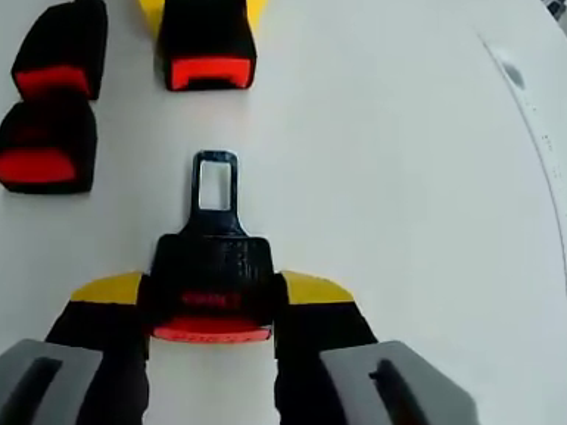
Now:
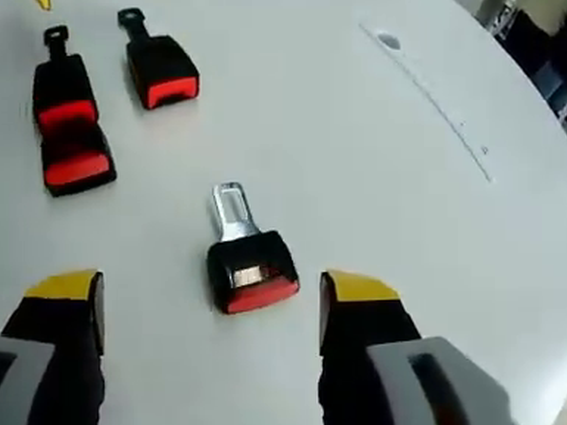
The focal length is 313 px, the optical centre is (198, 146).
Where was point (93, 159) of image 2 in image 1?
[55, 161]
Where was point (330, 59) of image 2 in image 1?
[448, 79]
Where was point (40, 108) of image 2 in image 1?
[19, 66]
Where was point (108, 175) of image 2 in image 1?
[74, 185]
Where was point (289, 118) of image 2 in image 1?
[379, 154]
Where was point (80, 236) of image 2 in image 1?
[26, 253]
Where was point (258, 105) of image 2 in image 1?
[340, 122]
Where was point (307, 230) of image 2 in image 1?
hidden
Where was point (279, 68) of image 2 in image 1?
[381, 73]
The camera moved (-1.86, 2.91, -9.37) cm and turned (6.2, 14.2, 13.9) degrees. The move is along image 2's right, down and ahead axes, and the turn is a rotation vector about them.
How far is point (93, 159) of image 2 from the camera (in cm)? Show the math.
In image 1: (55, 161)
Lens distortion: too large to triangulate
Depth by eye ≈ 20.3 cm
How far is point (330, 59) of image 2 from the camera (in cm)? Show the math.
In image 1: (448, 79)
Lens distortion: too large to triangulate
Depth by eye ≈ 34.9 cm
